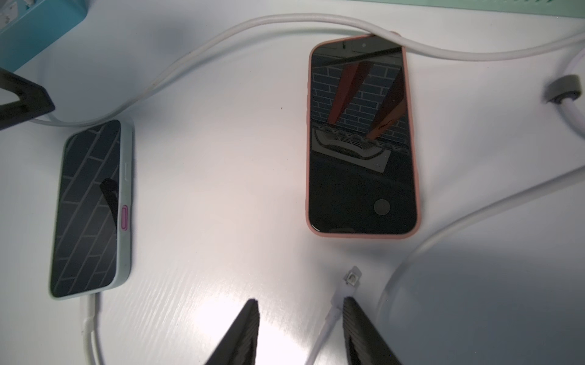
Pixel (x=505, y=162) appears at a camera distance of 13.6 centimeters.
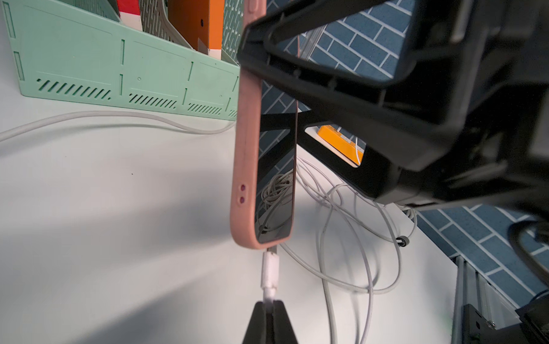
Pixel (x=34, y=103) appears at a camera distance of 19.1 centimeters.
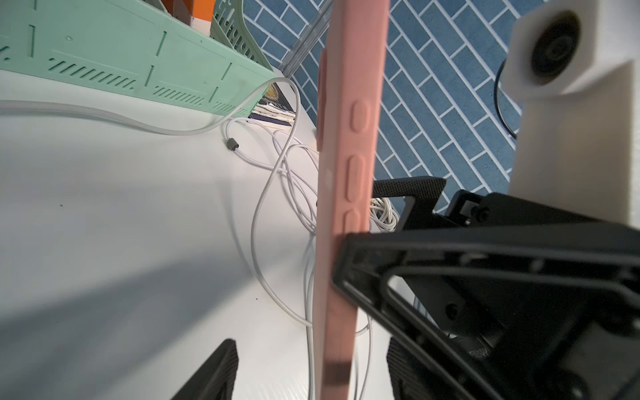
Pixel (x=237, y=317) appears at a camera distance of 19.9 centimeters.
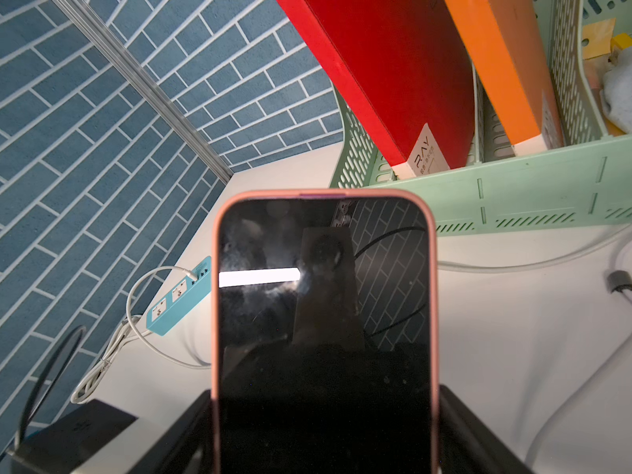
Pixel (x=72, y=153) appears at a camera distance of 55.0 centimeters.
